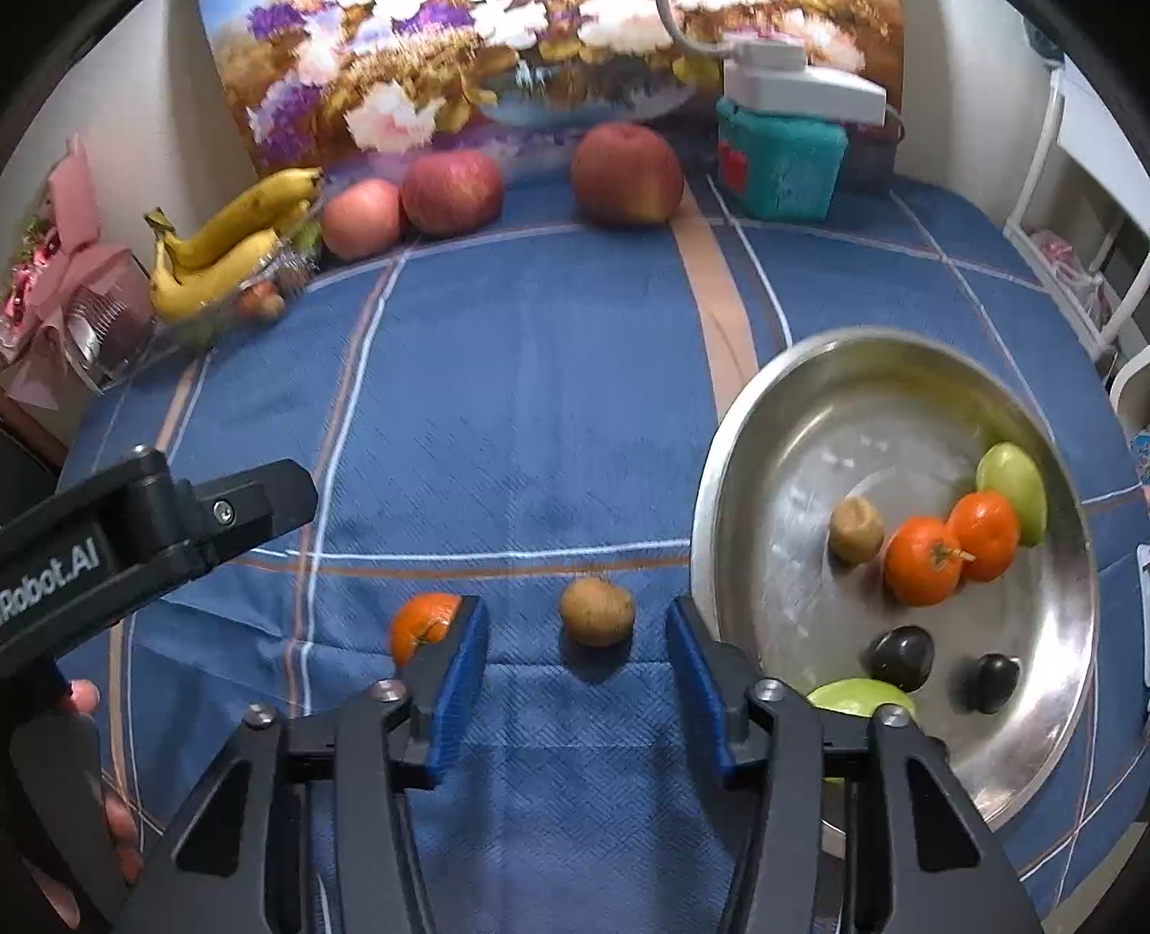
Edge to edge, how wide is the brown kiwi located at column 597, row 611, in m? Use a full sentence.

For the brown kiwi located at column 597, row 611, the width is 0.026 metres.

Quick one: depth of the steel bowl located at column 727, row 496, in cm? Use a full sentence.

From the viewpoint of this photo, the steel bowl located at column 727, row 496 is 14.7 centimetres away.

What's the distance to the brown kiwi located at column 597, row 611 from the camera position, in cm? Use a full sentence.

Seen from the camera, the brown kiwi located at column 597, row 611 lies at a depth of 14.4 centimetres.

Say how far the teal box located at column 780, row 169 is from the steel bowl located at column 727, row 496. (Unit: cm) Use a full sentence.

The teal box located at column 780, row 169 and the steel bowl located at column 727, row 496 sit about 24.0 centimetres from each other.

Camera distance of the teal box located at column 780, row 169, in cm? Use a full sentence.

The z-distance from the camera to the teal box located at column 780, row 169 is 20.9 centimetres.

